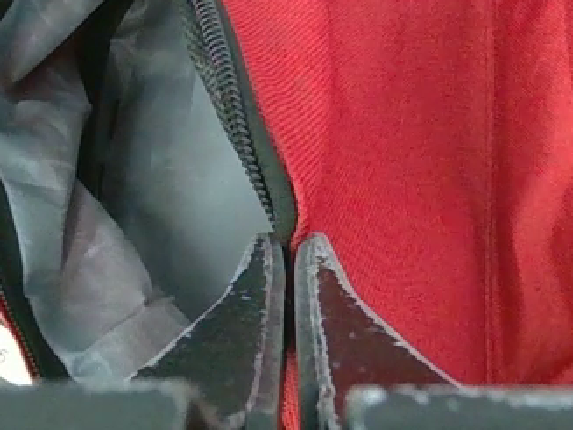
Checking: how far is pixel (42, 248) from my camera right now? Use cm.
Answer:
22.8cm
What depth would a depth sensor at the camera report for pixel (488, 43)? Use cm.
Answer:
29.8cm
For my depth test, please say which of pixel (21, 246) and pixel (181, 260) is the farther object.
Answer:
Pixel (181, 260)
Say how far pixel (118, 123) is from pixel (488, 43). Use cm.
Answer:
15.4cm
Give me the range from the camera to pixel (118, 123). Use cm.
Answer:
31.1cm
i need the depth for pixel (195, 188)
Use cm.
Answer:
30.1cm
Depth of pixel (263, 337) from the viewer? Use cm.
Answer:
9.3cm
